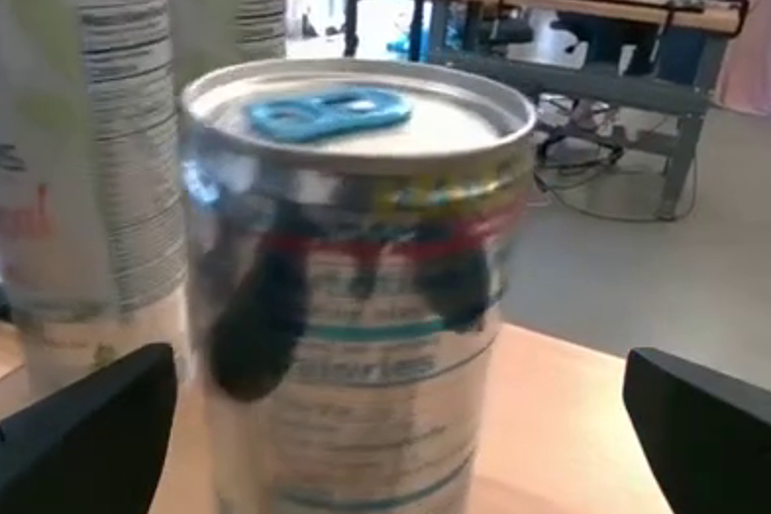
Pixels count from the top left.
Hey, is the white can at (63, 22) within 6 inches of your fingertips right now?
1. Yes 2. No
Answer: 1
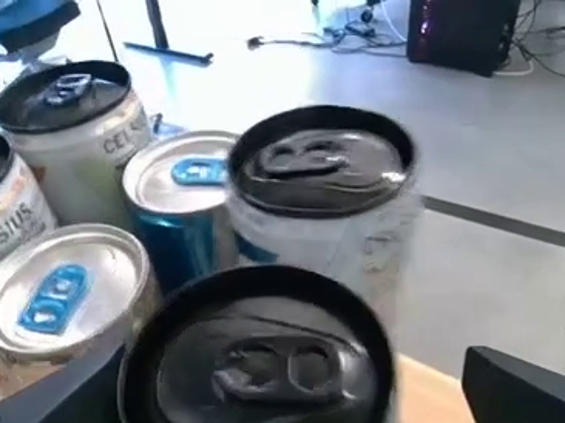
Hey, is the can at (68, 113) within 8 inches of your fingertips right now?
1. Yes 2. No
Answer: 1
